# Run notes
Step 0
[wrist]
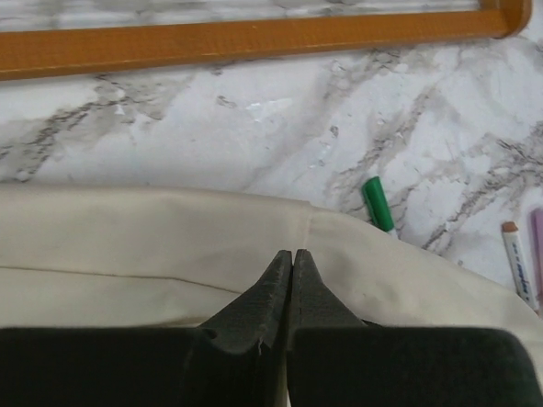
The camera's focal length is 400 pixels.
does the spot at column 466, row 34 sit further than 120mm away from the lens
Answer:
yes
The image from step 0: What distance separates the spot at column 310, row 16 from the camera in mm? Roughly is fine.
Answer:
around 270mm
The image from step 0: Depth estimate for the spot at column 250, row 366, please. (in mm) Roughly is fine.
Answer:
around 46mm
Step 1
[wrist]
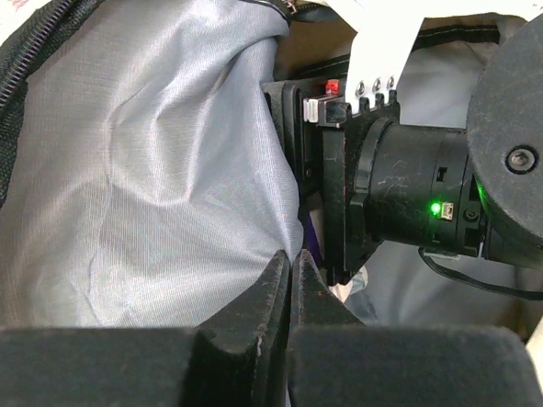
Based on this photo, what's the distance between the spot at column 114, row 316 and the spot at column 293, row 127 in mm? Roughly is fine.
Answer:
around 115mm
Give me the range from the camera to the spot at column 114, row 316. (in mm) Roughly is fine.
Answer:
around 184mm
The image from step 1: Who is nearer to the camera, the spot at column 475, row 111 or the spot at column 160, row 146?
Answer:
the spot at column 475, row 111
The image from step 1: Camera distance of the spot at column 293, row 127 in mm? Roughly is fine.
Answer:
around 160mm
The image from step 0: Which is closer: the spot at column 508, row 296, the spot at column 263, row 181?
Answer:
the spot at column 508, row 296
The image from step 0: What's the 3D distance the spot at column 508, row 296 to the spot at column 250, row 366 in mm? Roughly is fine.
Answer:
around 208mm
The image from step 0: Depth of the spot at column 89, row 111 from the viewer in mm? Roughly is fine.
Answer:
around 231mm
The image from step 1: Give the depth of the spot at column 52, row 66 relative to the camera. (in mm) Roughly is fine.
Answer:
around 182mm
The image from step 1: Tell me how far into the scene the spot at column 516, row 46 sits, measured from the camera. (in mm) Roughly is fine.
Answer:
around 82mm
